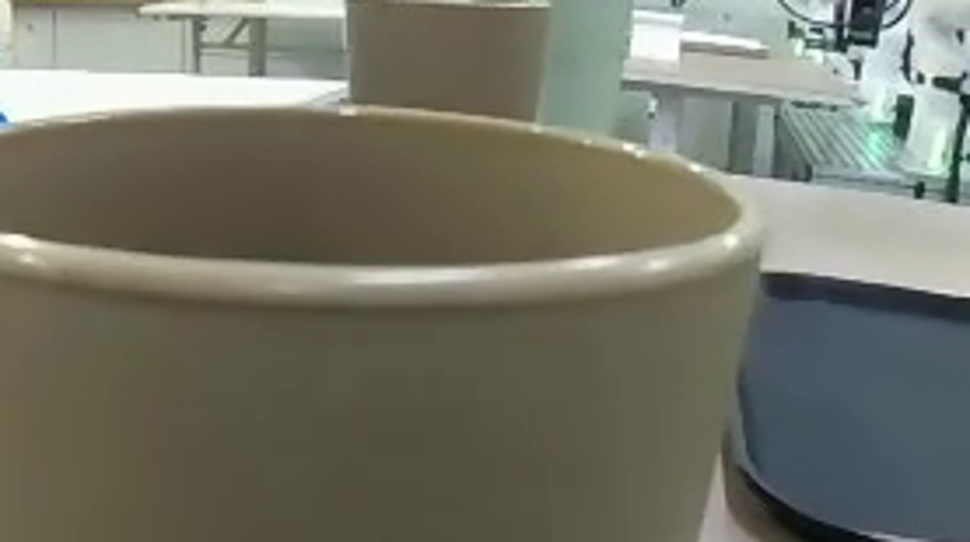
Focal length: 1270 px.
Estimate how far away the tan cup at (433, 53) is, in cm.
51.3
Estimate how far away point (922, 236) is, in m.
0.859
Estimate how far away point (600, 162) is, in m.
0.128
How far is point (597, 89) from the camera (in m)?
0.861
